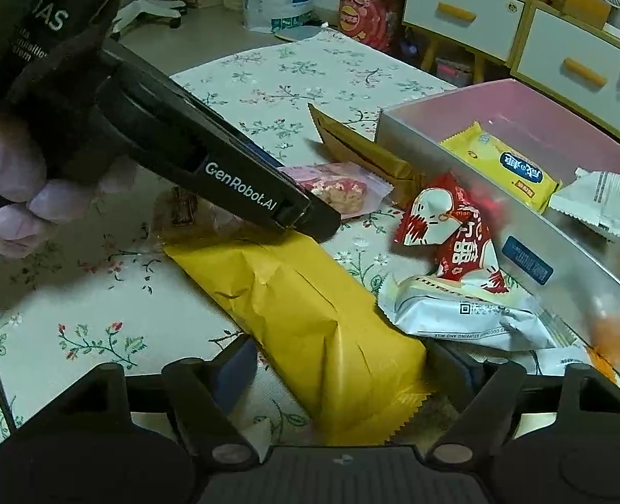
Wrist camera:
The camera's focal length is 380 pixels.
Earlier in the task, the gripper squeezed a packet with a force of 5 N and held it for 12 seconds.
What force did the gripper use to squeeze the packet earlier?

5 N

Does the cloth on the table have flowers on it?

Yes, the cloth has a pattern of small flowers.

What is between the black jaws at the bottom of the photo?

A large, plain yellow packet is between the jaws.

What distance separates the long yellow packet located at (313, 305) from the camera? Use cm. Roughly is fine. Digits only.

13

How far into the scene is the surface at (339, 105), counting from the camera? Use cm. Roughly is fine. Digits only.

33

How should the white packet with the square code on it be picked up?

Gently, without crushing the contents.

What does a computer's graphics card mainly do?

It processes and produces the images shown on the screen.

